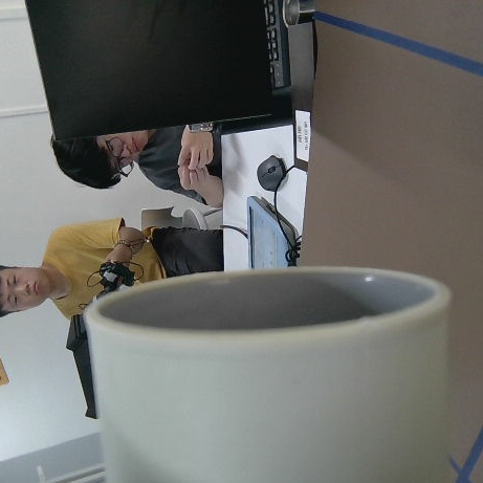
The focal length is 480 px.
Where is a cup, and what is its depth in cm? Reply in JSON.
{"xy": [289, 385], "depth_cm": 9.0}
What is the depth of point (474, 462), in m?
0.514
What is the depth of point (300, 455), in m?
0.092
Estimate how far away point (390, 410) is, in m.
0.099
